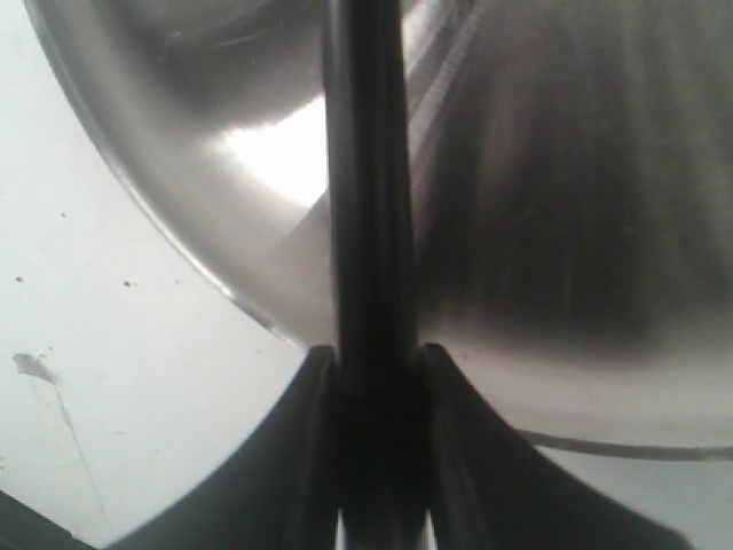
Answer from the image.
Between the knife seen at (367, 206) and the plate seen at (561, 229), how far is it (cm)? ~5.1 cm
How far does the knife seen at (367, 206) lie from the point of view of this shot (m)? ~0.101 m
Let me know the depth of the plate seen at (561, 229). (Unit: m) ~0.126 m
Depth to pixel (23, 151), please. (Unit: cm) ~16.9 cm
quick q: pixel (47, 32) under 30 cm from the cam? yes
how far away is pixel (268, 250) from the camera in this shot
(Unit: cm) ~15.1 cm
